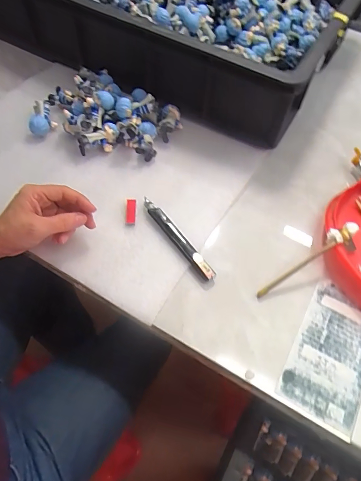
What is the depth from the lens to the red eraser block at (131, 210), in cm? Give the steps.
Edge pixels: (131, 199), (130, 225)
Physical span across the view ≈ 3.4 cm
Span in the image = √((131 − 130)² + (225 − 199)²) = 26 px
Focal length ≈ 350 px
Depth = focal length × physical span ÷ span in the image = 350 × 3.4 ÷ 26 = 45.8 cm
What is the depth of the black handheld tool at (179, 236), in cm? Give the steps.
Edge pixels: (144, 197), (212, 280)
Physical span across the view ≈ 13.4 cm
Span in the image = √((212 − 144)² + (280 − 197)²) = 107 px
Depth = focal length × physical span ÷ span in the image = 350 × 13.4 ÷ 107 = 43.8 cm
